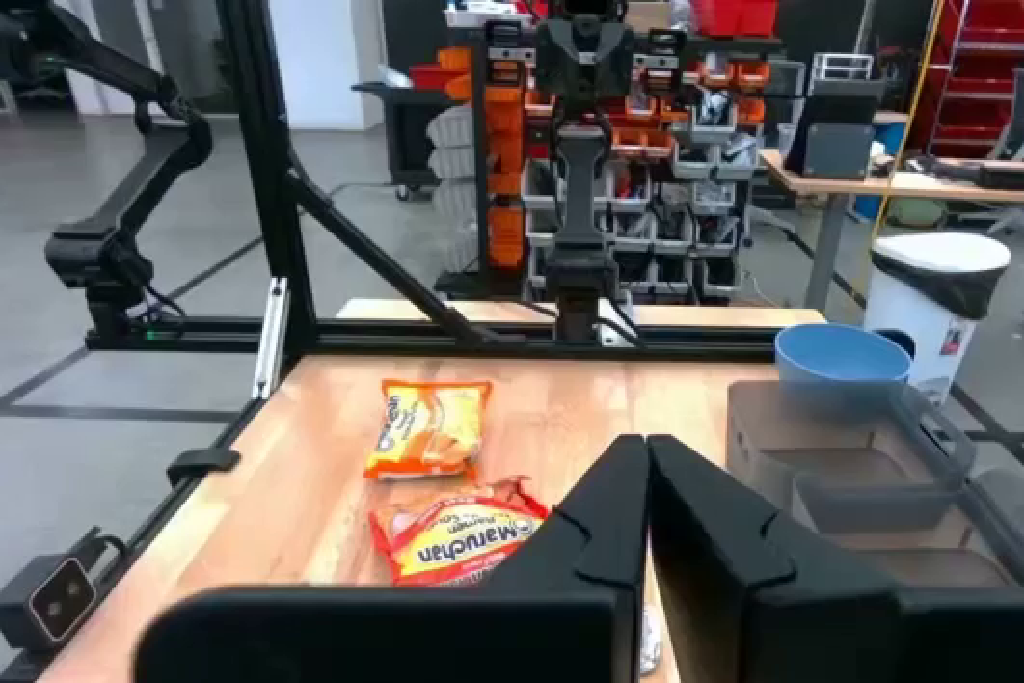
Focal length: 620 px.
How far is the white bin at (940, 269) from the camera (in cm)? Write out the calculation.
Physical size ≈ 38.6 cm
Edge pixels: (871, 280), (975, 326)
Size in pixels = √((975 - 871)² + (326 - 280)²) = 114 px
Depth = focal length · physical size / size in pixels = 620 · 38.6 / 114 = 209.9 cm
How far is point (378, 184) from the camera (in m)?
4.586
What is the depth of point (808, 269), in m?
3.500
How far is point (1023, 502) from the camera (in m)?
0.490
